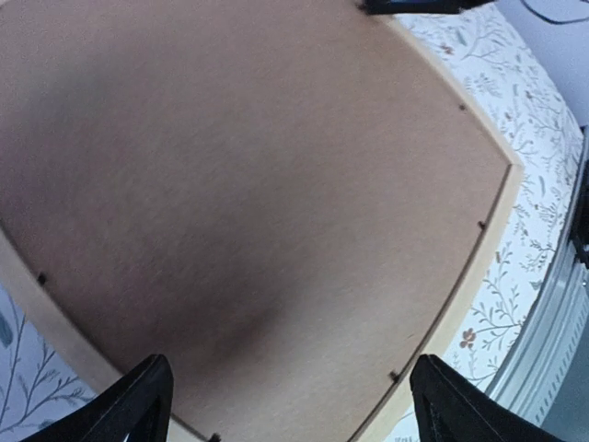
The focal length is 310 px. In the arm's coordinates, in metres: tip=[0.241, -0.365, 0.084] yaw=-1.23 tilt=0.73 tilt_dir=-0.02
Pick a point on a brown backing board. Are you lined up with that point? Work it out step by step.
Brown backing board: at (250, 188)
Where the gripper would land if it went straight down: (256, 343)
Gap right in the image ~ -0.004 m
Gap up in the image ~ 0.083 m
Image right, in the arm's axes = (cos(yaw), sin(yaw)) = (cos(-1.23), sin(-1.23)) = (0.334, -0.942)
Image up, in the arm's axes = (-sin(yaw), cos(yaw)) = (0.942, 0.334)
Move = gap right * image right + gap up * image up = -0.004 * (0.334, -0.942) + 0.083 * (0.942, 0.334) = (0.077, 0.031) m
Goal = tip + move = (0.241, -0.365) + (0.077, 0.031) = (0.318, -0.334) m
Distance to move = sqrt(0.077**2 + 0.031**2) = 0.083 m
Lined up (within 0.02 m)? 0.083 >= 0.02, so no
